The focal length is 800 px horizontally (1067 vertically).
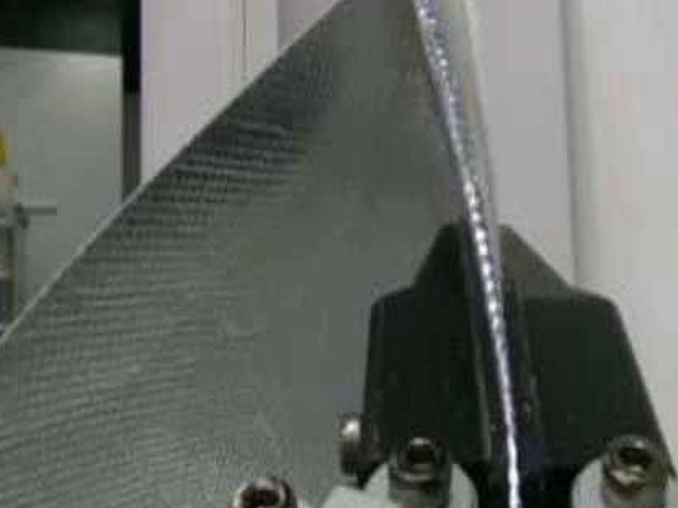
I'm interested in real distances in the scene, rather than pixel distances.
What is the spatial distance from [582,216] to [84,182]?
408.2cm

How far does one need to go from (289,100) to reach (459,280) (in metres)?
0.06

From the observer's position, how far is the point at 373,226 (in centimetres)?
17.3

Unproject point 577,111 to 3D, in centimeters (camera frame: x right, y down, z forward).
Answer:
(46.4, -20.5, 150.0)

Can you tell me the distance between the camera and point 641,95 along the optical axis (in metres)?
1.33

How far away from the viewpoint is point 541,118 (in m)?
1.47

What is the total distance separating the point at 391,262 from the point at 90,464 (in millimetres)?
75

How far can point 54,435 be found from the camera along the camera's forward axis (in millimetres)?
181

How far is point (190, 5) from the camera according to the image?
4.198ft

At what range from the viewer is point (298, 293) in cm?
17.9

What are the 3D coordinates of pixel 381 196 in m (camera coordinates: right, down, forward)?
(0.010, -0.009, 0.171)

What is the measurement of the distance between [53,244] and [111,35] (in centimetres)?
151.9

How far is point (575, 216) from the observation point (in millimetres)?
1511

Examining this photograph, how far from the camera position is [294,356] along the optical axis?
0.594ft

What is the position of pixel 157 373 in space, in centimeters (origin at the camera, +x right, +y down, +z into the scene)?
(-4.0, 2.0, 18.2)

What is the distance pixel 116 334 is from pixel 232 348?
1.00 inches

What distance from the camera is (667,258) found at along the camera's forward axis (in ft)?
4.15
